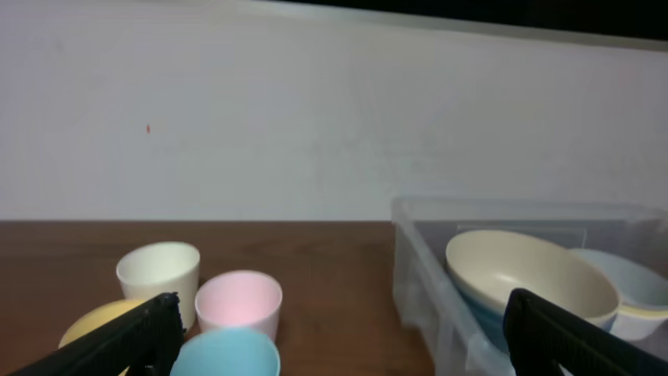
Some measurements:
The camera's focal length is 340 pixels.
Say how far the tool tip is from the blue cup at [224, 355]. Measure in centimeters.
Close to 22.4 centimeters.
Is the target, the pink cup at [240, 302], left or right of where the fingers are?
From what I can see, left.
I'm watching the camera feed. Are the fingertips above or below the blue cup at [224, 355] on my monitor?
The fingertips appear above the blue cup at [224, 355] in the image.
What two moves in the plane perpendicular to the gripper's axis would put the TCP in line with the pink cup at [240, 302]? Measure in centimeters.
Move 9.8 centimeters left and 18.5 centimeters down.
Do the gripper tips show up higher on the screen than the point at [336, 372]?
Yes.
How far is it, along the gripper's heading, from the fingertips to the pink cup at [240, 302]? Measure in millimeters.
189 millimeters ahead.
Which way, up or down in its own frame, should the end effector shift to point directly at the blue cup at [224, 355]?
It's down in the gripper's frame.
